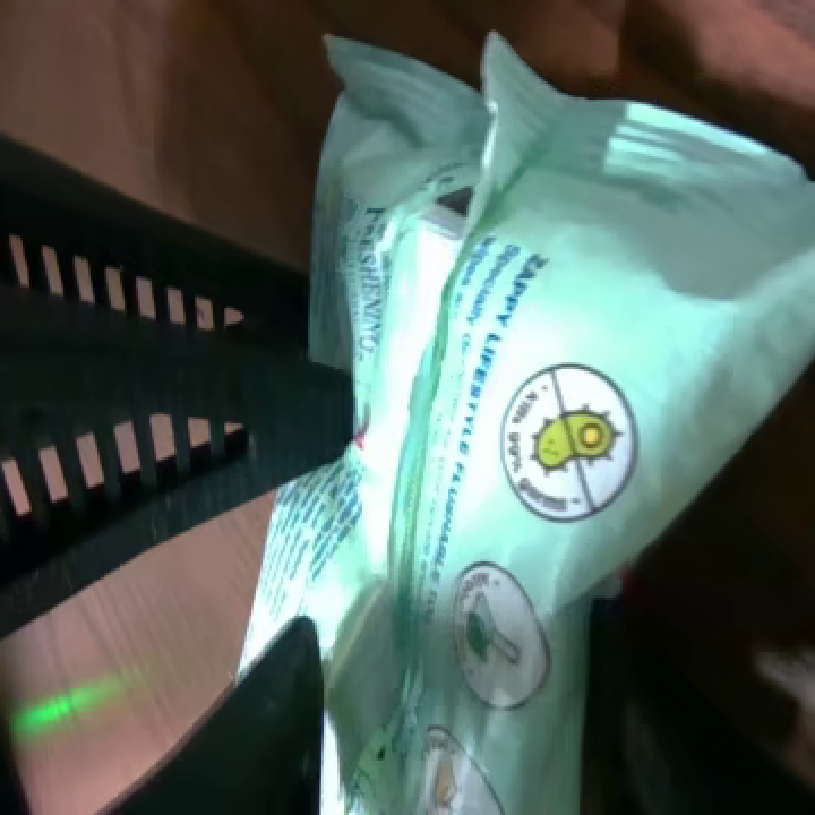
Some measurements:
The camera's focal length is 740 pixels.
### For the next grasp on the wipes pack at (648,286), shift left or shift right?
right

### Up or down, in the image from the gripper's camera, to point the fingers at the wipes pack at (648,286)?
up

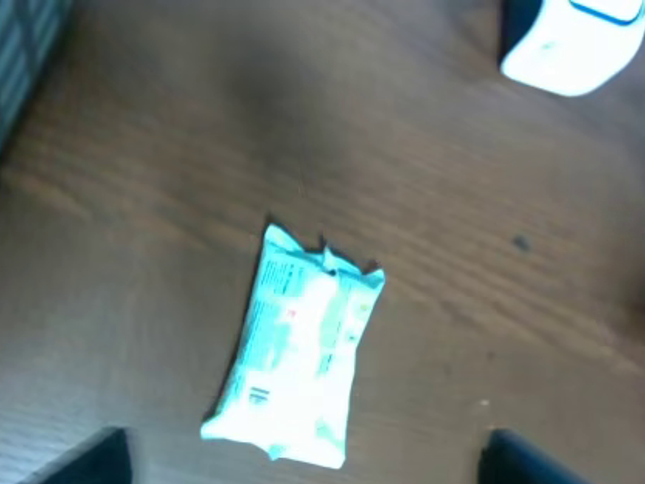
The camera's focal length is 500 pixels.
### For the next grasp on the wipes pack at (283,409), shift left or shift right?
left

